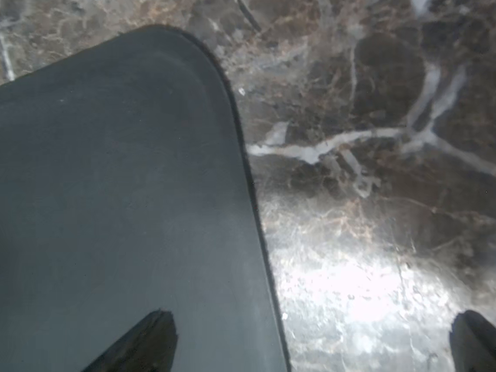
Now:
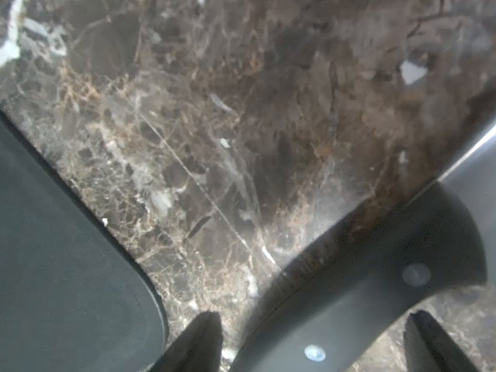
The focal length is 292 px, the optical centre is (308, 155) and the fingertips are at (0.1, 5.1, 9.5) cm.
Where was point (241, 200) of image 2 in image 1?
out of view
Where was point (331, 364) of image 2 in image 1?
out of view
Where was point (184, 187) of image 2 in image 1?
[396, 350]
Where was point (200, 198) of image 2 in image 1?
[405, 367]
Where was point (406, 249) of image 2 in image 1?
out of view
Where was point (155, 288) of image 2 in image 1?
out of view
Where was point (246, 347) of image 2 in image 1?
out of view
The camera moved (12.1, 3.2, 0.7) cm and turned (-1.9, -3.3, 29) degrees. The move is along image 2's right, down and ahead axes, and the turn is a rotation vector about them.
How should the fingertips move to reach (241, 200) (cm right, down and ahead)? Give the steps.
In image 1: out of view, so can't triangulate
Estimated depth ≈ 10.9 cm
Right of the camera = (x − centre x) × depth / focal length = (241 − 308) × 10.9 / 292 = -2.5 cm
Down from the camera = (y − centre y) × depth / focal length = (200 − 155) × 10.9 / 292 = 1.7 cm
Offset = (right, down, depth) − fingertips = (-2.5, 1.7, 10.9) − (0.1, 5.1, 9.5) = (-2.6, -3.4, 1.4) cm
If I closed now, would that point be between the fingertips? no
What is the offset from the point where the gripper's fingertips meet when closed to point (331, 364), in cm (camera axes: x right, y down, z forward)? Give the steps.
In image 1: out of view, so can't triangulate
Estimated depth ≈ 10.7 cm
Right of the camera ≈ 0.8 cm
Down from the camera ≈ 7.1 cm
Offset = (right, down, depth) − fingertips = (0.8, 7.1, 10.7) − (0.1, 5.1, 9.5) = (0.7, 2.0, 1.2) cm
If I closed now, would that point be between the fingertips? no
